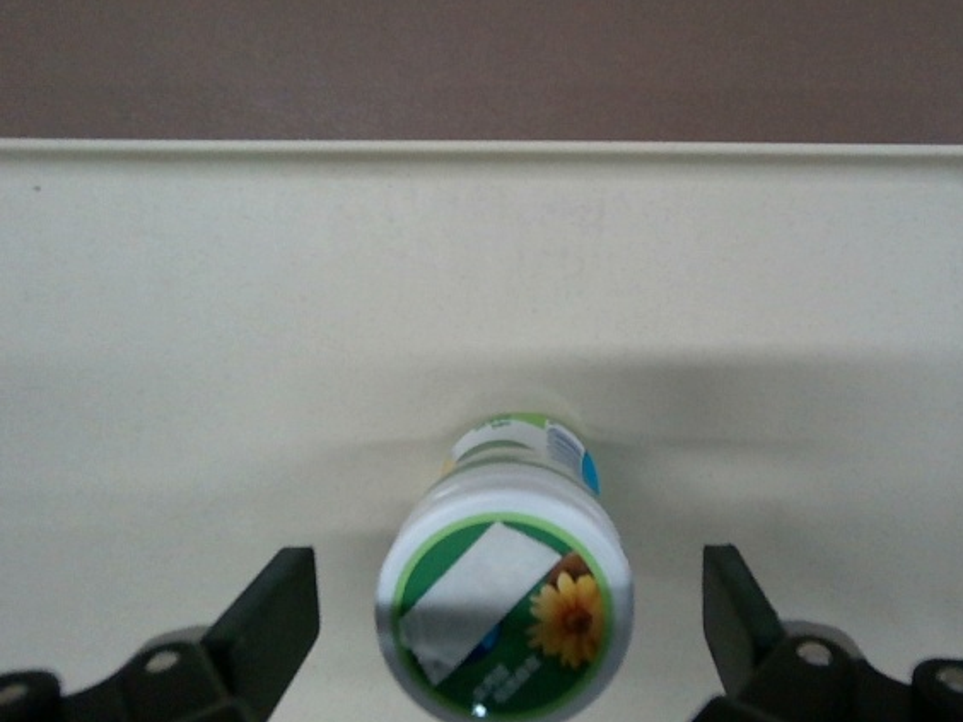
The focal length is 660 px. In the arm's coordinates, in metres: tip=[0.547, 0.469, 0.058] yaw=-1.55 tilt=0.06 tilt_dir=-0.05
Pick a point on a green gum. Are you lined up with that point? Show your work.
Green gum: pixel (506, 611)
Spot straight below the gripper: (513, 551)
Error right in the picture ≈ 0.000 m
Error up in the picture ≈ -0.002 m
Picture right, in the arm's axes = (cos(yaw), sin(yaw)) = (cos(-1.55), sin(-1.55)) = (0.021, -1.000)
Picture up, in the arm's axes = (-sin(yaw), cos(yaw)) = (1.000, 0.021)
Move = error right × picture right + error up × picture up = 0.000 × (0.021, -1.000) + (-0.002) × (1.000, 0.021) = (-0.002, 0.000) m
Goal = tip + move = (0.547, 0.469) + (-0.002, 0.000) = (0.545, 0.469) m
Distance to move = √((-0.002)² + 0.000²) = 0.002 m
Lined up (within 0.02 m)? 0.002 < 0.02, so yes
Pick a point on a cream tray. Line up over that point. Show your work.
Cream tray: pixel (513, 292)
Spot straight below the gripper: (513, 551)
Error right in the picture ≈ -0.003 m
Error up in the picture ≈ 0.060 m
Picture right, in the arm's axes = (cos(yaw), sin(yaw)) = (cos(-1.55), sin(-1.55)) = (0.021, -1.000)
Picture up, in the arm's axes = (-sin(yaw), cos(yaw)) = (1.000, 0.021)
Move = error right × picture right + error up × picture up = -0.003 × (0.021, -1.000) + 0.060 × (1.000, 0.021) = (0.060, 0.004) m
Goal = tip + move = (0.547, 0.469) + (0.060, 0.004) = (0.607, 0.473) m
Distance to move = √(0.060² + 0.004²) = 0.060 m
Lined up before the move (within 0.02 m)? 0.060 ≥ 0.02, so no
